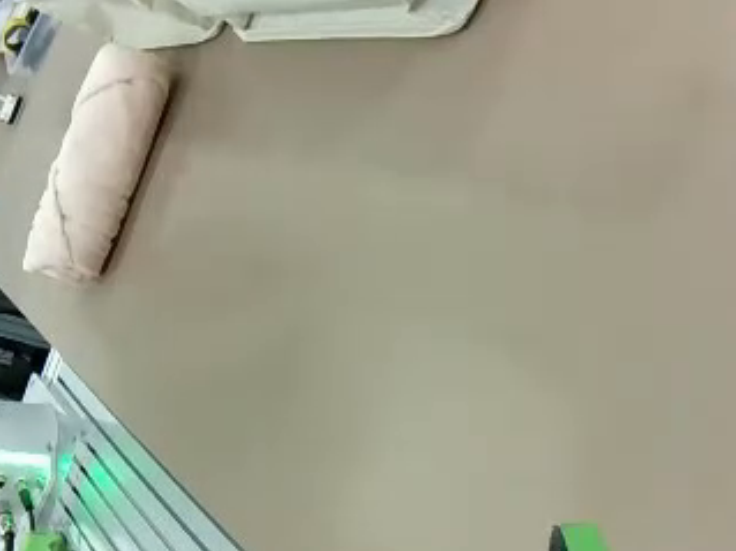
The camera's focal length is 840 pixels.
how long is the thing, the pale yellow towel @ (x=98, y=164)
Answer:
210 millimeters.
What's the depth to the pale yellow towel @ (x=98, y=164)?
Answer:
693 millimeters.
